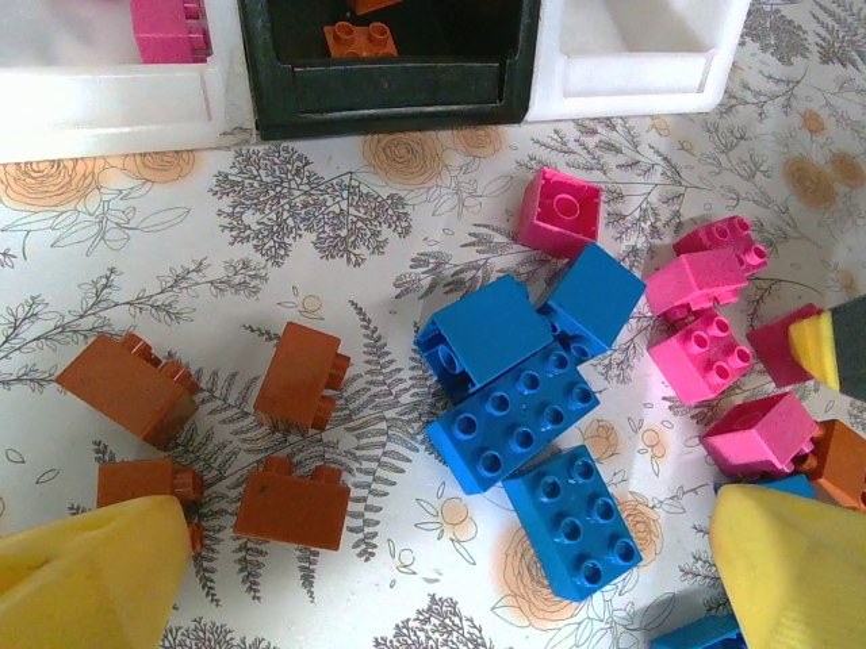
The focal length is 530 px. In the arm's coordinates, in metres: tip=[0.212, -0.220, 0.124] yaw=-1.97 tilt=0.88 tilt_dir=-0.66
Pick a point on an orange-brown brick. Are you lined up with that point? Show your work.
Orange-brown brick: pixel (145, 392)
Going straight down, the gripper lands at: (358, 531)
Offset right in the picture ≈ -0.072 m
Offset up in the picture ≈ 0.039 m
Picture right, in the arm's axes = (cos(yaw), sin(yaw)) = (cos(-1.97), sin(-1.97)) = (-0.389, -0.921)
Picture up, in the arm's axes = (-sin(yaw), cos(yaw)) = (0.921, -0.389)
Move = offset right · picture right + offset up · picture up = -0.072 · (-0.389, -0.921) + 0.039 · (0.921, -0.389) = (0.064, 0.051) m
Target = tip + move = (0.212, -0.220) + (0.064, 0.051) = (0.276, -0.169) m
Distance to move = √(0.064² + 0.051²) = 0.082 m
Lined up (within 0.02 m)? 0.082 ≥ 0.02, so no
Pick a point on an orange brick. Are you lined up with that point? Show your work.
Orange brick: pixel (349, 41)
Going straight down, the gripper lands at: (358, 531)
Offset right in the picture ≈ -0.018 m
Offset up in the picture ≈ 0.205 m
Picture right, in the arm's axes = (cos(yaw), sin(yaw)) = (cos(-1.97), sin(-1.97)) = (-0.389, -0.921)
Picture up, in the arm's axes = (-sin(yaw), cos(yaw)) = (0.921, -0.389)
Move = offset right · picture right + offset up · picture up = -0.018 · (-0.389, -0.921) + 0.205 · (0.921, -0.389) = (0.196, -0.063) m
Target = tip + move = (0.212, -0.220) + (0.196, -0.063) = (0.408, -0.283) m
Distance to move = √(0.196² + (-0.063)²) = 0.206 m
Lined up (within 0.02 m)? 0.206 ≥ 0.02, so no
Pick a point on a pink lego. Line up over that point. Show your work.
Pink lego: pixel (560, 210)
Going straight down, the gripper lands at: (358, 531)
Offset right in the picture ≈ 0.084 m
Offset up in the picture ≈ 0.138 m
Picture right, in the arm's axes = (cos(yaw), sin(yaw)) = (cos(-1.97), sin(-1.97)) = (-0.389, -0.921)
Picture up, in the arm's axes = (-sin(yaw), cos(yaw)) = (0.921, -0.389)
Move = offset right · picture right + offset up · picture up = 0.084 · (-0.389, -0.921) + 0.138 · (0.921, -0.389) = (0.094, -0.131) m
Target = tip + move = (0.212, -0.220) + (0.094, -0.131) = (0.306, -0.351) m
Distance to move = √(0.094² + (-0.131)²) = 0.161 m
Lined up before moving (within 0.02 m)? 0.161 ≥ 0.02, so no
